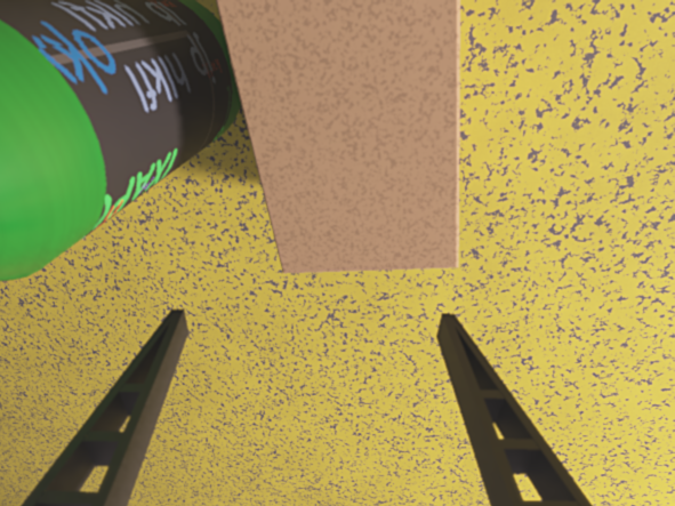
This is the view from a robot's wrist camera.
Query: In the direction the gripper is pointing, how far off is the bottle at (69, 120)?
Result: Around 0.3 inches to go.
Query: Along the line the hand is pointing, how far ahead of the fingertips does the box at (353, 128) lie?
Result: Approximately 1.3 inches.
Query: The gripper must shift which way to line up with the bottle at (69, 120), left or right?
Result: It's left for the bottle at (69, 120).
